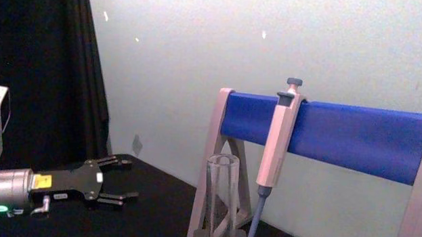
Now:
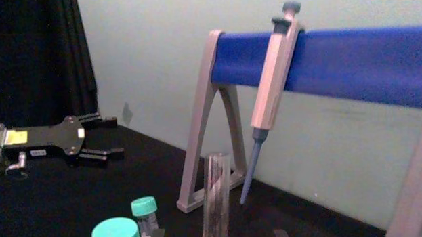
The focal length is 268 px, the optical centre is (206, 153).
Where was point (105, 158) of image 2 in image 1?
[121, 202]
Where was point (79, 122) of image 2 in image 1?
[98, 165]
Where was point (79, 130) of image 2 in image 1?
[98, 174]
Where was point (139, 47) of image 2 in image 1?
[152, 87]
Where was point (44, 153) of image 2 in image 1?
[65, 196]
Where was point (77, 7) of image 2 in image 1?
[95, 45]
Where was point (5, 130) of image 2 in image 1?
[32, 174]
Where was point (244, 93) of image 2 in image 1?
hidden
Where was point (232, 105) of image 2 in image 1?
[239, 153]
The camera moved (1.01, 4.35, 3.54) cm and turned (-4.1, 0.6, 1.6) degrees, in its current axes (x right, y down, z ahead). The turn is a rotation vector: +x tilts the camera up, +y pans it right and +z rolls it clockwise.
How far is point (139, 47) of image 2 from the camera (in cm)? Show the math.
In image 1: (152, 87)
Lens distortion: small
Corrected for the turn = (152, 87) rotated by (4.1, -0.6, -1.6) degrees = (146, 68)
Shift in y = 68 - 47 = 21 px
Pixels from centre = 68 - 153 = -85 px
Depth = (focal length * move down - pixels from centre * move ahead) / shift = (268 * 4.35 - (-85) * 3.54) / 21 = (1165.8 - (-300.9)) / 21 = 1466.7 / 21 = 69.8 cm
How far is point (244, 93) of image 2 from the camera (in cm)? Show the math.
In image 1: hidden, so can't triangulate
Depth by eye: about 50.5 cm
